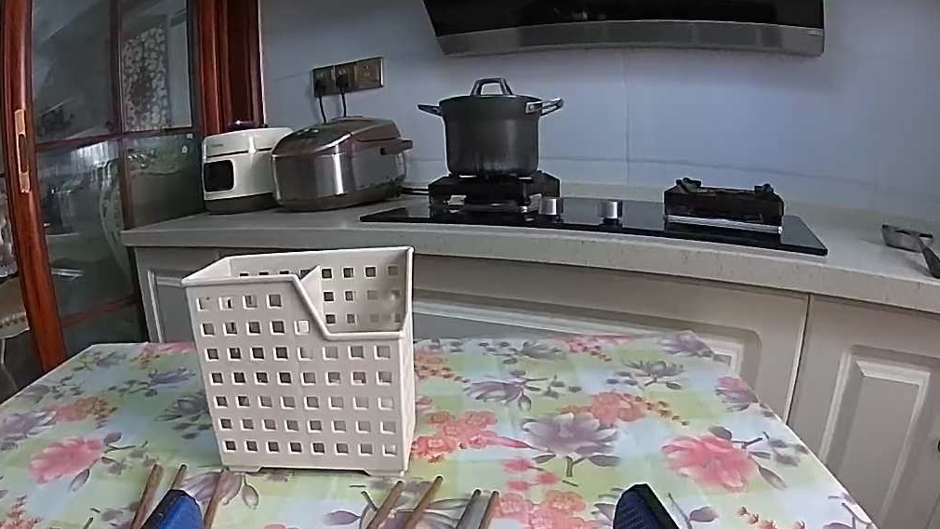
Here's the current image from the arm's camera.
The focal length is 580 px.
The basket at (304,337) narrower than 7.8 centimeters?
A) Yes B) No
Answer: B) No
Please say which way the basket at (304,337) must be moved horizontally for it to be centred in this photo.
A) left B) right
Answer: B) right
